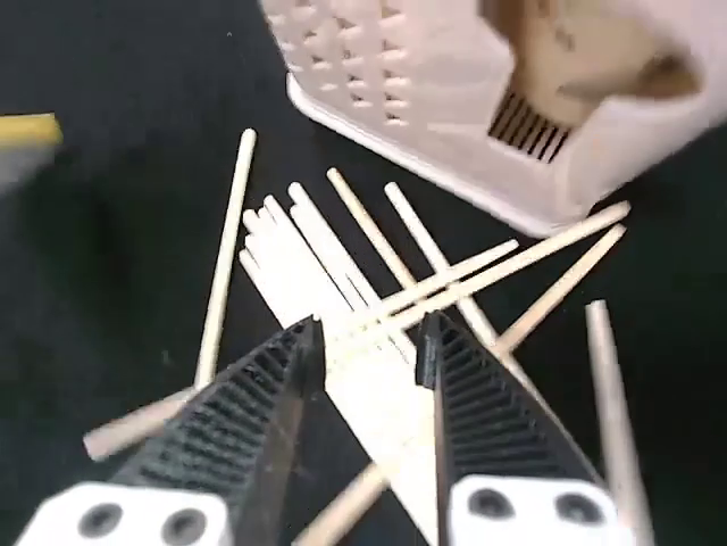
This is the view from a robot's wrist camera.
- How far is point (476, 251) located from point (217, 327)?
1: 11.6 cm
2: 5.7 cm
3: 8.1 cm
- 1: 11.6 cm
- How far is point (702, 451) located from point (308, 209)?
1: 38.7 cm
2: 18.4 cm
- 2: 18.4 cm
- How far is point (521, 526) located from point (362, 76)?
1: 24.0 cm
2: 15.1 cm
- 2: 15.1 cm
